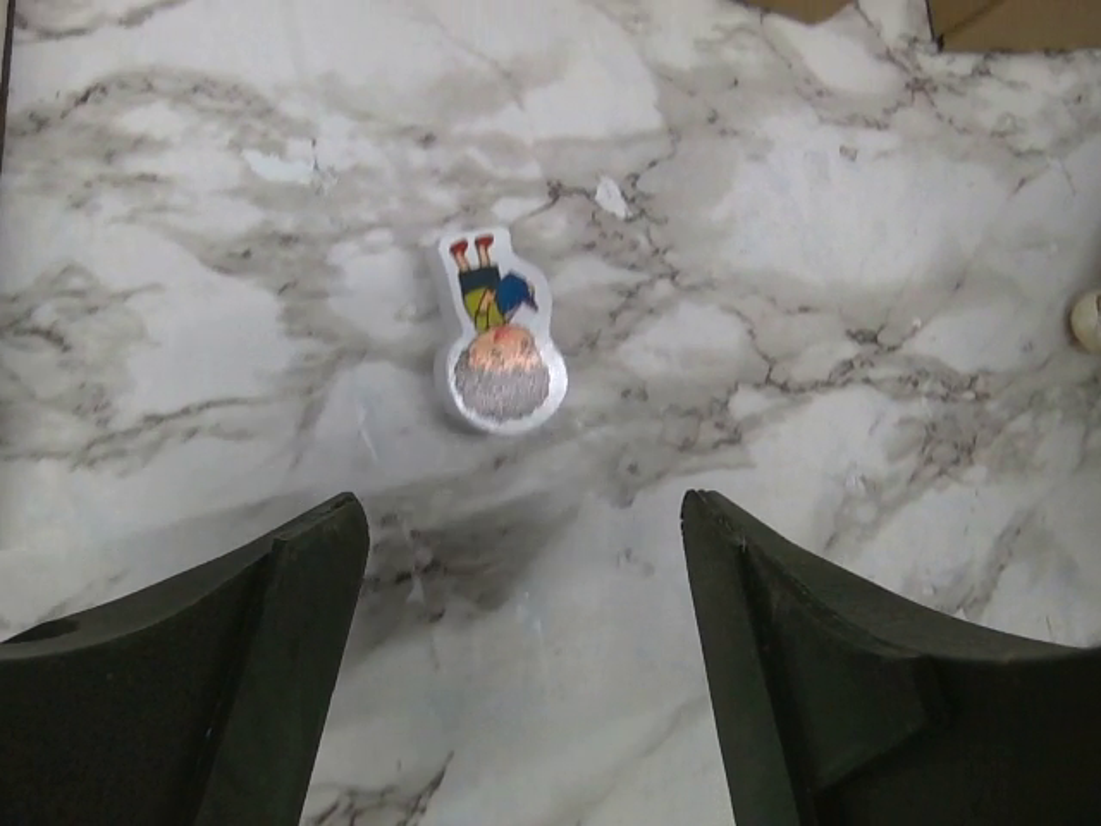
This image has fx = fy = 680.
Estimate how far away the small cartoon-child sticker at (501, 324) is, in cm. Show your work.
Actual size ≈ 4.9 cm
Edge pixels: (501, 229), (501, 432)
Size in pixels = 432 - 229 = 203 px
Distance = focal length * actual size / size in pixels = 680 * 4.9 / 203 = 16.4 cm
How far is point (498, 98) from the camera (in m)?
0.177
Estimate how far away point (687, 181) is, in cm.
19.9
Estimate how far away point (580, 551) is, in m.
0.187
